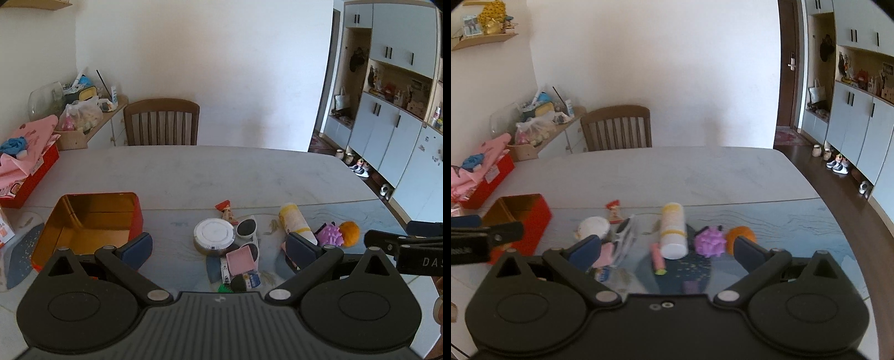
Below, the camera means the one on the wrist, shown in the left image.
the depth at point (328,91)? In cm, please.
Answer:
258.5 cm
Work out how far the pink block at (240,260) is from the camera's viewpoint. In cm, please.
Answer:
32.9 cm
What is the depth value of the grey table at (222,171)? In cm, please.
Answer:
57.2 cm
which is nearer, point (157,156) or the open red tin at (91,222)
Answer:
the open red tin at (91,222)
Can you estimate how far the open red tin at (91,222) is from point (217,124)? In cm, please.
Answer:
106.9 cm
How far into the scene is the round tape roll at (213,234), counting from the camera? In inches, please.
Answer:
14.3 in
